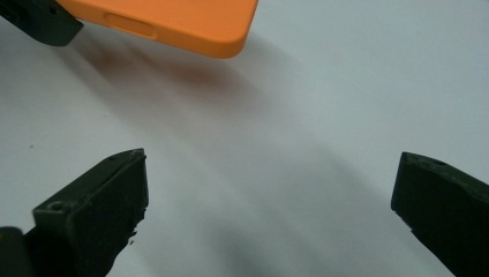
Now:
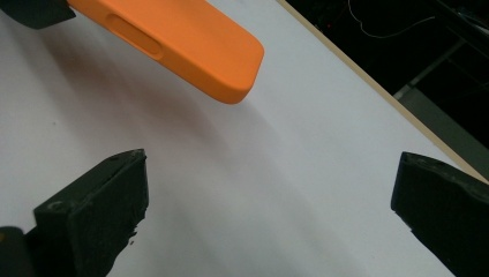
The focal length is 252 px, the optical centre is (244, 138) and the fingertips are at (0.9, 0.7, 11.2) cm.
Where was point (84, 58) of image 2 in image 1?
[112, 53]
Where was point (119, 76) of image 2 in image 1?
[144, 60]
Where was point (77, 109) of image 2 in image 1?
[118, 98]
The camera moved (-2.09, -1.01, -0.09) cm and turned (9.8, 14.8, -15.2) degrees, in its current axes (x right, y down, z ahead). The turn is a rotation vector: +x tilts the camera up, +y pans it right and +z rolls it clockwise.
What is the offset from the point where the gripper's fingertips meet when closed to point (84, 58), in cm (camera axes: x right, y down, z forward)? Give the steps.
In image 1: (112, 53)
Lens distortion: small
Without the rotation = (112, 53) rotated by (-9.8, -14.8, 15.2) degrees = (53, 44)
Parallax in x = 53 − 84 = -31 px
Pixels from centre = 53 − 244 = -191 px
Depth = (focal length × move right − pixels from centre × move ahead) / parallax = (252 × (-2.09) − (-191) × (-0.09)) / (-31) = (-526.68 − 17.19) / (-31) = -543.87 / (-31) = 17.5 cm
Right of the camera = (x − centre x) × depth / focal length = (84 − 244) × 17.5 / 252 = -11.1 cm
Down from the camera = (y − centre y) × depth / focal length = (58 − 138) × 17.5 / 252 = -5.6 cm
From the fingertips = (right, down, depth) − fingertips = (-11.1, -5.6, 17.5) − (0.9, 0.7, 11.2) = (-12.0, -6.3, 6.3) cm
Between the fingers? no
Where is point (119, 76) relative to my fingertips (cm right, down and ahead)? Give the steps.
In image 1: (144, 60)
Lens distortion: small
Without the rotation = (144, 60) rotated by (-9.8, -14.8, 15.2) degrees = (88, 64)
Parallax in x = 88 − 119 = -31 px
Pixels from centre = 88 − 244 = -156 px
Depth = (focal length × move right − pixels from centre × move ahead) / parallax = (252 × (-2.09) − (-156) × (-0.09)) / (-31) = (-526.68 − 14.04) / (-31) = -540.72 / (-31) = 17.4 cm
Right of the camera = (x − centre x) × depth / focal length = (119 − 244) × 17.4 / 252 = -8.6 cm
Down from the camera = (y − centre y) × depth / focal length = (76 − 138) × 17.4 / 252 = -4.3 cm
From the fingertips = (right, down, depth) − fingertips = (-8.6, -4.3, 17.4) − (0.9, 0.7, 11.2) = (-9.5, -5.0, 6.2) cm
Between the fingers? no
